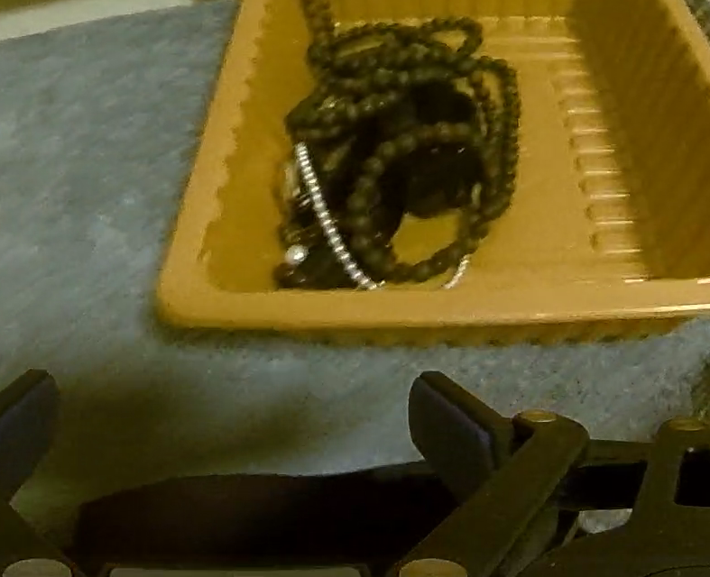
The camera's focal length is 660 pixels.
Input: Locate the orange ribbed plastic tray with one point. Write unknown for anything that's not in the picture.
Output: (462, 314)
